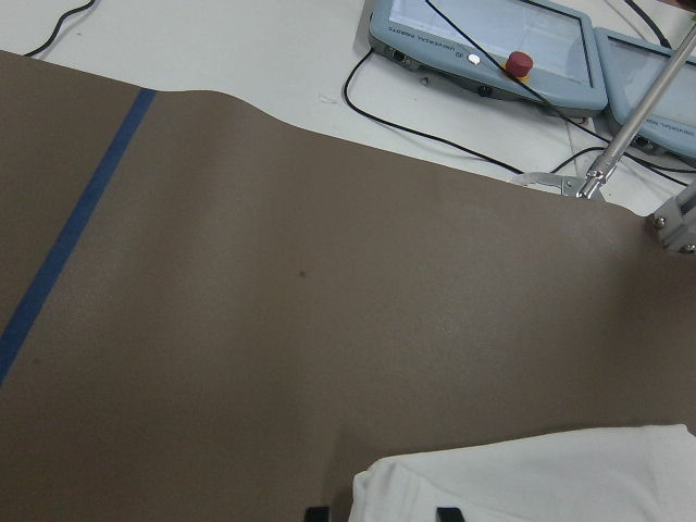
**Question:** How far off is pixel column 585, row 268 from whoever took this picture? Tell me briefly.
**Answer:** From where the picture was taken, pixel column 585, row 268 is about 0.333 m away.

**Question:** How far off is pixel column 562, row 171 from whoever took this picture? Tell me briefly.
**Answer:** From where the picture was taken, pixel column 562, row 171 is about 0.556 m away.

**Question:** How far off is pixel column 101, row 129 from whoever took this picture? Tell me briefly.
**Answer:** From where the picture was taken, pixel column 101, row 129 is about 0.301 m away.

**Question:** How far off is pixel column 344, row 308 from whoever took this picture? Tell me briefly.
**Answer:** From where the picture was taken, pixel column 344, row 308 is about 0.273 m away.

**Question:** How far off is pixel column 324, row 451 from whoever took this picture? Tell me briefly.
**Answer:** From where the picture was taken, pixel column 324, row 451 is about 0.229 m away.

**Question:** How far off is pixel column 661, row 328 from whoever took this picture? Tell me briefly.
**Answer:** From where the picture was taken, pixel column 661, row 328 is about 0.320 m away.

